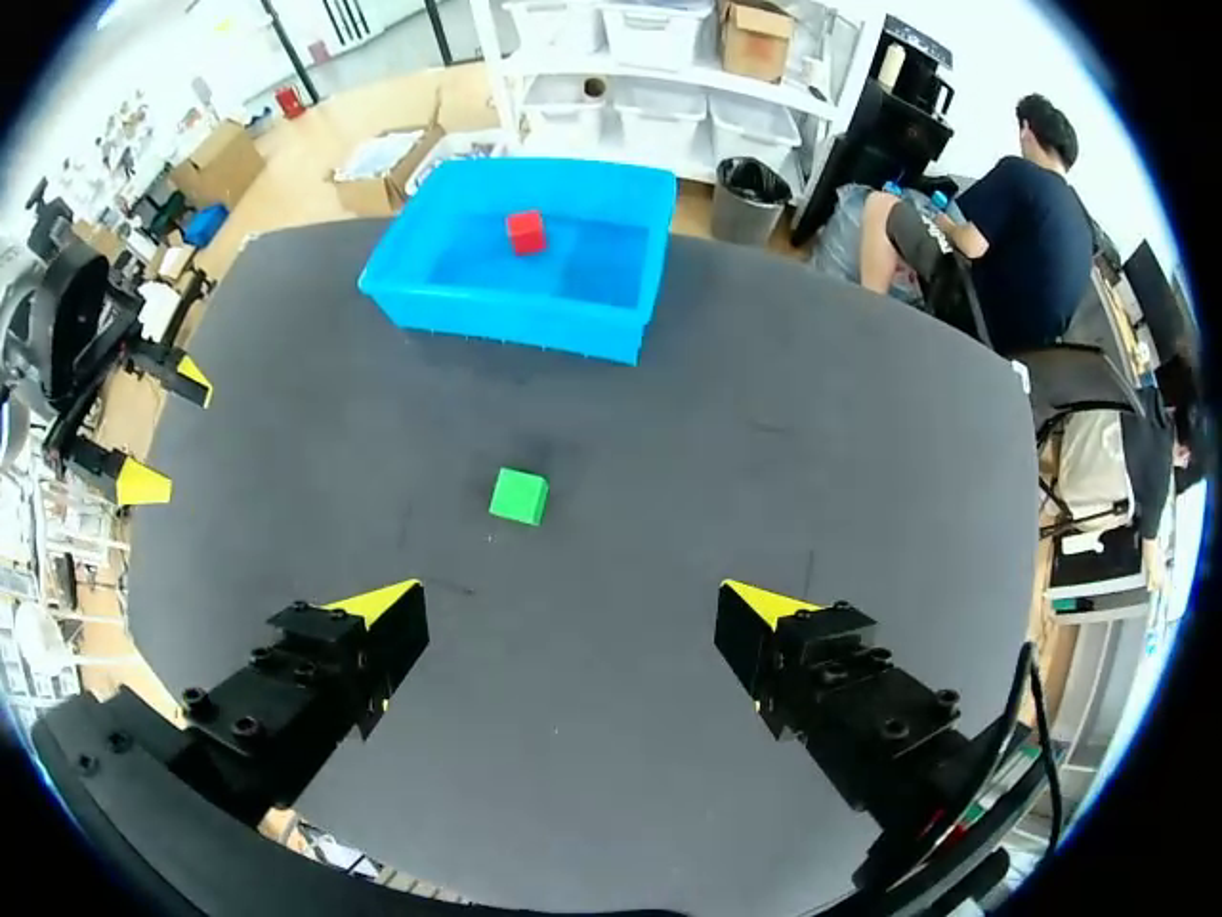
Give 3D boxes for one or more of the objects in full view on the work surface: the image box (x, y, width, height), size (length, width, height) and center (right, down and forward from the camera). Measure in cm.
blue plastic bin: [359, 159, 319, 206], [23.3, 17.7, 7.0], [-7.1, -17.7, 29.1] cm

